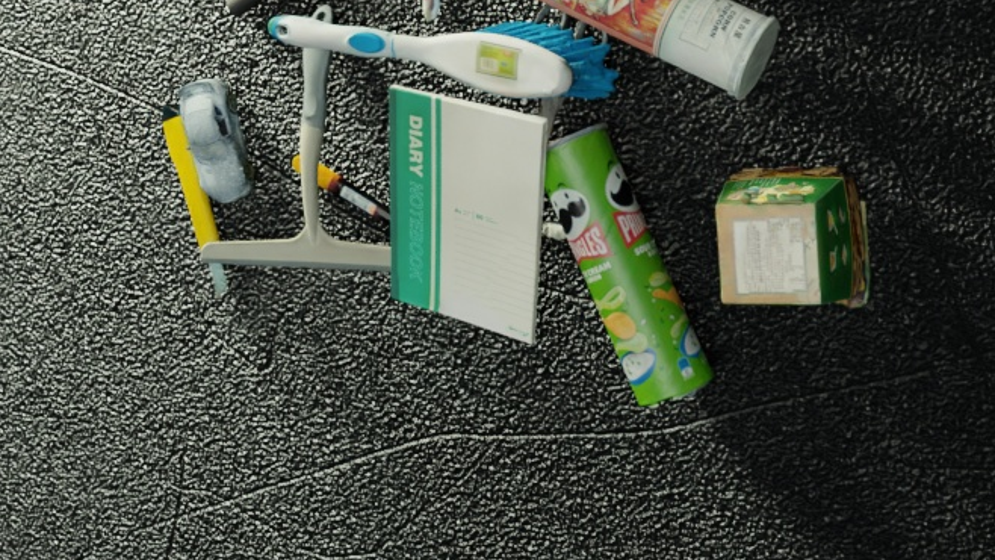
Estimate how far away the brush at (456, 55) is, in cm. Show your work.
Edges: (275, 39), (607, 66)
Physical size across the line of sight ≈ 28.7 cm
Size in the image = √((607 - 275)² + (66 - 39)²) = 333 px
Focal length ≈ 1390 px
Distance = focal length × physical size / size in the image = 1390 × 28.7 / 333 = 119.8 cm
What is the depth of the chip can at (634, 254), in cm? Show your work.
Edges: (564, 136), (678, 399)
Physical size across the line of sight ≈ 24.0 cm
Size in the image = √((678 - 564)² + (399 - 136)²) = 287 px
Distance = focal length × physical size / size in the image = 1390 × 24.0 / 287 = 116.2 cm
